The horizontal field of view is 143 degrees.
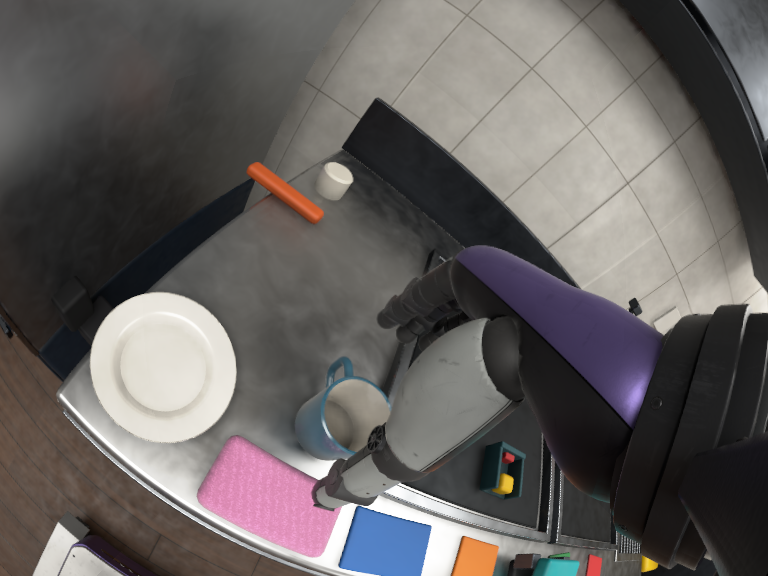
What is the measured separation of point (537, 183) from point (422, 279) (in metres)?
1.088

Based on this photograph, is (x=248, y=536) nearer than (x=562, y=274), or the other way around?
(x=248, y=536)

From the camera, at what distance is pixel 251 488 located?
0.249 metres

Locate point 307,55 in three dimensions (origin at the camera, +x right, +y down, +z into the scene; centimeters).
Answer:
(-21.4, -65.1, 67.2)

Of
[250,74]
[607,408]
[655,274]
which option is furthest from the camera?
[655,274]

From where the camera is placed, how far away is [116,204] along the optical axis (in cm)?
43.0

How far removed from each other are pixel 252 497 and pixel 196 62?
659mm

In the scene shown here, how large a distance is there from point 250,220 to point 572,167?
1.151 m

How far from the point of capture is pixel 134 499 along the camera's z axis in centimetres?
65.0

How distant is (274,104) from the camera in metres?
0.751

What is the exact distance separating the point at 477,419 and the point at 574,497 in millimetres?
795

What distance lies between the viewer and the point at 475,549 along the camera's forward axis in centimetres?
35.2

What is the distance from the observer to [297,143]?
1.270 meters

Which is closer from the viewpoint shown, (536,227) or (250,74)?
(250,74)

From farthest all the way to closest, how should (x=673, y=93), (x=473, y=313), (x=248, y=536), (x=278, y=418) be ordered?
1. (x=673, y=93)
2. (x=278, y=418)
3. (x=248, y=536)
4. (x=473, y=313)

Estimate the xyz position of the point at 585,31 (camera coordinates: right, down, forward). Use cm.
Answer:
(71.3, -90.8, 64.7)

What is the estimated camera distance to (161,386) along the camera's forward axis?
0.268 metres

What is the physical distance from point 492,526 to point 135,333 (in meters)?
0.587

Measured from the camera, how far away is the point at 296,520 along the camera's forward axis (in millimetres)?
253

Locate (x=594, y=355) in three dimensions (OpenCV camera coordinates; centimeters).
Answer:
(6.5, 2.1, 7.8)

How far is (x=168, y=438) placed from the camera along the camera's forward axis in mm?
235

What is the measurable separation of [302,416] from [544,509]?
1.836 ft

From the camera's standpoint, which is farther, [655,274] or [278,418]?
[655,274]
